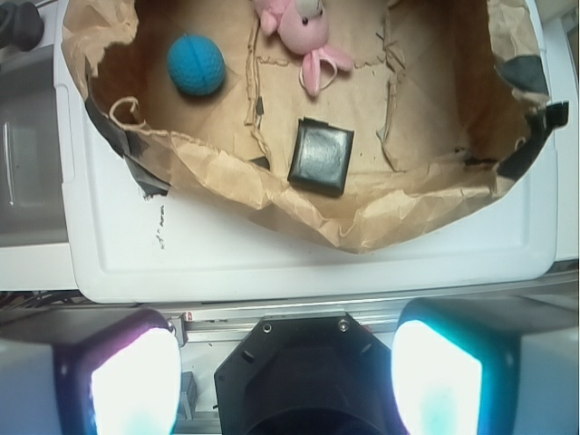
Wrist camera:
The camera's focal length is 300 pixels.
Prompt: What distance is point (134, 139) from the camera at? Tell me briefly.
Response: About 0.12 m.

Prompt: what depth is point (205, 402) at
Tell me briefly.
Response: Roughly 0.28 m from the viewpoint.

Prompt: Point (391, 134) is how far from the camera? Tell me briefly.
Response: Its depth is about 0.23 m.

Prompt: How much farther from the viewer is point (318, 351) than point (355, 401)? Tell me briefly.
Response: It's 0.05 m farther away.

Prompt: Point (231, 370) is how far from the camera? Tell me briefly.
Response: Its depth is about 0.24 m.

